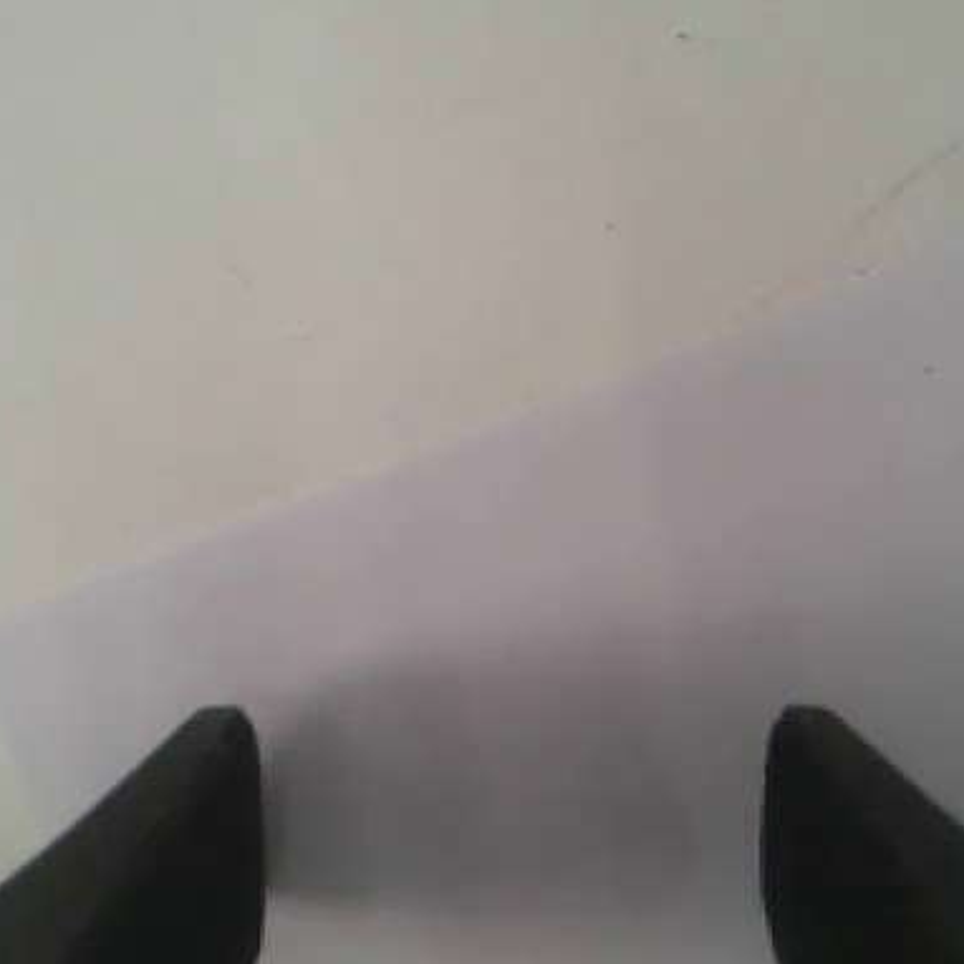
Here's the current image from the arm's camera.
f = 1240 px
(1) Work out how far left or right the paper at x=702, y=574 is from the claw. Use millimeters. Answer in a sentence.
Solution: With respect to the gripper tips, the lateral displacement of the paper at x=702, y=574 is 21 millimeters right.
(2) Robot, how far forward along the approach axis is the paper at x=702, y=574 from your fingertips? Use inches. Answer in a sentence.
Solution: The along-axis distance from the fingertips to the paper at x=702, y=574 works out to 0.9 inches.
